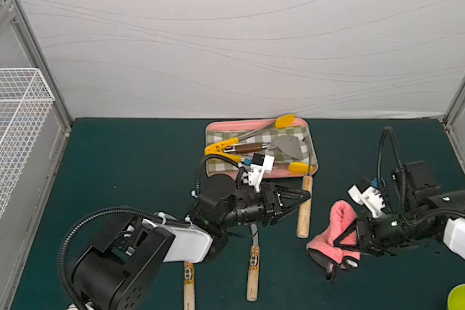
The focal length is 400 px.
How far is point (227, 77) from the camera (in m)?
1.14
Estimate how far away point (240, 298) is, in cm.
88.3
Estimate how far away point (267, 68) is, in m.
1.15
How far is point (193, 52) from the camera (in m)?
1.09
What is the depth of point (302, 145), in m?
1.16
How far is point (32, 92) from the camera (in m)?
0.74
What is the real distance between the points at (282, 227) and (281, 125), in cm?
46.4
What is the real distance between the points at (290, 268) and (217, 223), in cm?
27.1
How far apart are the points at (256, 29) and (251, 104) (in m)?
0.26
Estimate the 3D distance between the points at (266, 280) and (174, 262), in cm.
35.3
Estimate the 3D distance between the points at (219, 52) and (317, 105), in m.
0.34
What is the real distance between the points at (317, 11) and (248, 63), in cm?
23.8
